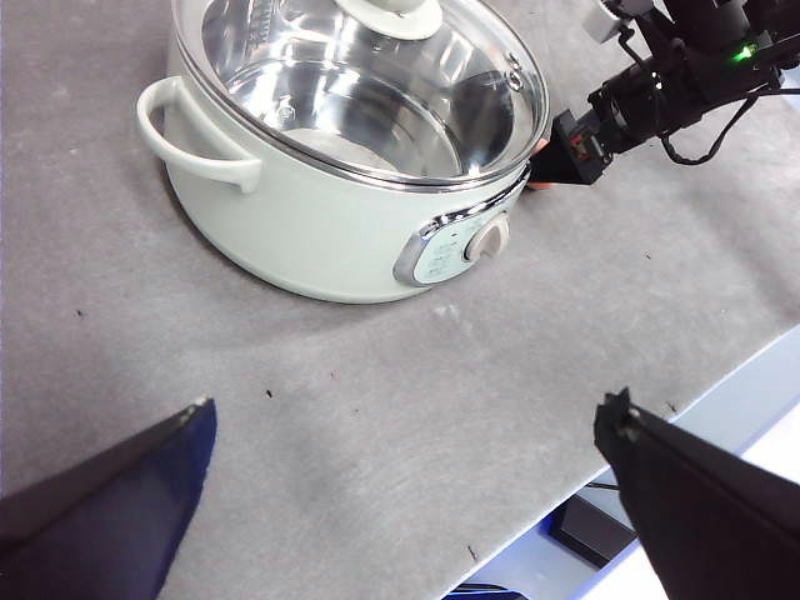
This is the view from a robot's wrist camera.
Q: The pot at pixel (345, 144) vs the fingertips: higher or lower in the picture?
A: higher
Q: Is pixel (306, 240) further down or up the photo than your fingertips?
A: up
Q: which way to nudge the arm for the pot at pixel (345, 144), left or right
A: left
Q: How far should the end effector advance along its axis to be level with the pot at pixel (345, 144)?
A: 39.1 cm
